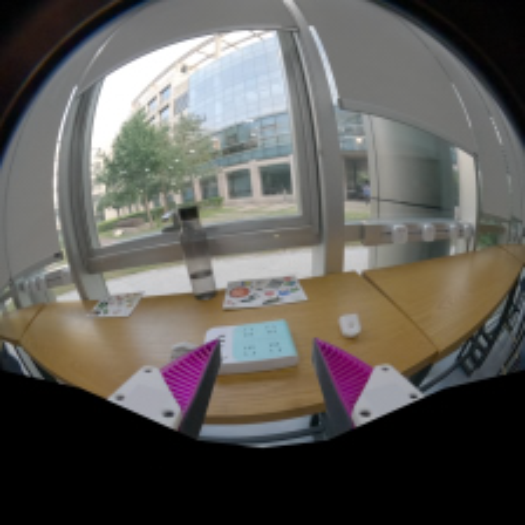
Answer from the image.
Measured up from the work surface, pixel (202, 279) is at 5.9cm.
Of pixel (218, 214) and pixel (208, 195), pixel (218, 214) is lower.
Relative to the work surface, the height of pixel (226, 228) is 15.9cm.
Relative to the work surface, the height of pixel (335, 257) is 5.2cm.
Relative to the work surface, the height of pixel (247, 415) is 0.0cm.
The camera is 27.8cm above the work surface.
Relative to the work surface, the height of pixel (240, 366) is 2.2cm.
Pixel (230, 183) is 29.8cm above the work surface.
